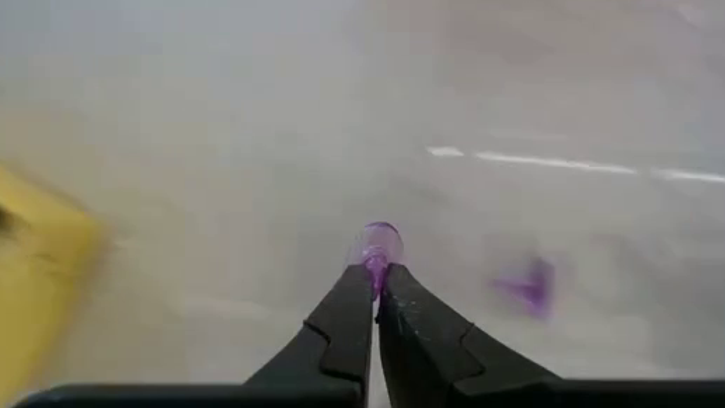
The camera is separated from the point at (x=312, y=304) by nineteen centimetres.
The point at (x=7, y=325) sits twenty centimetres from the camera.
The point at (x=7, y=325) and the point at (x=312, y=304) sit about fourteen centimetres from each other.
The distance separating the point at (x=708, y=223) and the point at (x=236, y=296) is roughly nineteen centimetres.
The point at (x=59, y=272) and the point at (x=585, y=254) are twenty-two centimetres apart.
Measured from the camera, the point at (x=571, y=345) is eighteen centimetres away.
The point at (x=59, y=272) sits nineteen centimetres from the camera.
